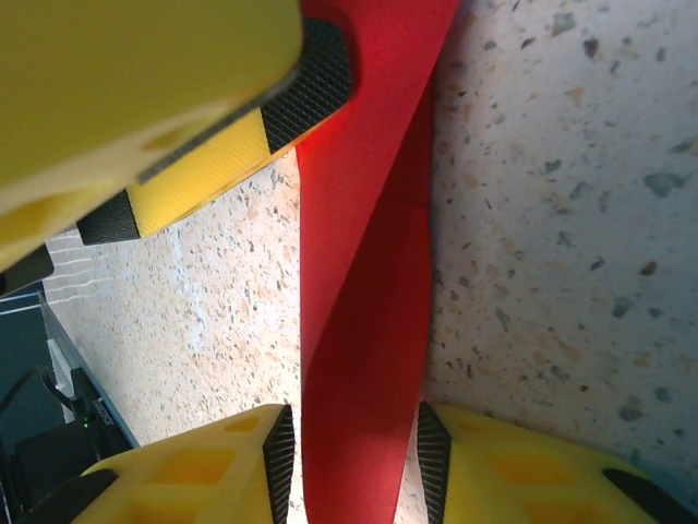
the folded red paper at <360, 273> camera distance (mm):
92
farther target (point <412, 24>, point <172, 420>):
point <172, 420>
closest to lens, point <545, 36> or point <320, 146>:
point <545, 36>
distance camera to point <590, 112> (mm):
61
